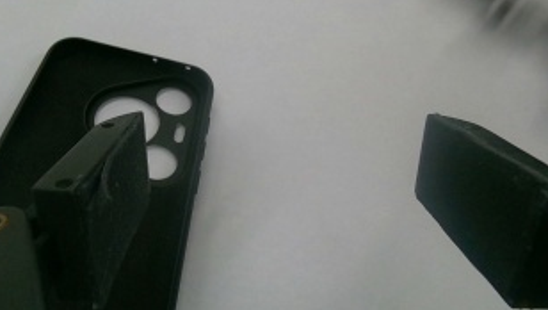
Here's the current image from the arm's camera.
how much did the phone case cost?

can't tell from the photo

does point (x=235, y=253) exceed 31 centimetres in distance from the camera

No.

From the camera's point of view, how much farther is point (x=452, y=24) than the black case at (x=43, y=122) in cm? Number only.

15.9

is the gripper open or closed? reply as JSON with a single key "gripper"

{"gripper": "open"}

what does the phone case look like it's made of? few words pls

looks like soft plastic or silicone

